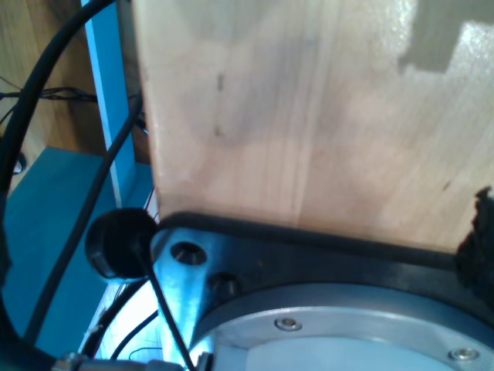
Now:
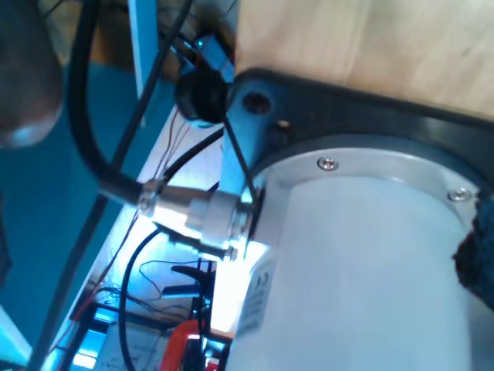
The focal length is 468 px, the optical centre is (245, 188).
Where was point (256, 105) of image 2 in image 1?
[189, 254]
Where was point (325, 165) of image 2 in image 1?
[285, 326]
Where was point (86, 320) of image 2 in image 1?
out of view
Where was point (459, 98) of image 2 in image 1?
[445, 236]
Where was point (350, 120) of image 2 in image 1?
[309, 268]
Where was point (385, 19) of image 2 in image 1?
[334, 154]
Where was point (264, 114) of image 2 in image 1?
[200, 265]
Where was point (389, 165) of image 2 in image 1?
[367, 325]
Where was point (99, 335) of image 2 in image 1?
out of view
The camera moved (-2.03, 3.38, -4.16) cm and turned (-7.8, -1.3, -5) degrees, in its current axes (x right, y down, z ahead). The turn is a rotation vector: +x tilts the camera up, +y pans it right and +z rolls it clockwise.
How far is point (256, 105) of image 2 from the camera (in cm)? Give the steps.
Same point in image 1: (189, 254)
Lens distortion: small
Corrected for the turn = (189, 254) rotated by (7.8, 1.3, 5) degrees = (197, 185)
Parallax in y = 185 - 105 = 80 px
Pixels from centre = 185 - 188 = -3 px
Depth = (focal length * move down - pixels from centre * move ahead) / parallax = (468 * 3.38 - (-3) * (-4.16)) / 80 = (1581.84 - 12.48) / 80 = 1569.36 / 80 = 19.6 cm
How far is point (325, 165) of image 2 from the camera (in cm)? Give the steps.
Same point in image 1: (285, 326)
Lens distortion: small
Corrected for the turn = (285, 326) rotated by (7.8, 1.3, 5) degrees = (285, 263)
Parallax in y = 263 - 165 = 98 px
Pixels from centre = 263 - 188 = 75 px
Depth = (focal length * move down - pixels from centre * move ahead) / parallax = (468 * 3.38 - 75 * (-4.16)) / 98 = (1581.84 - (-312)) / 98 = 1893.84 / 98 = 19.3 cm
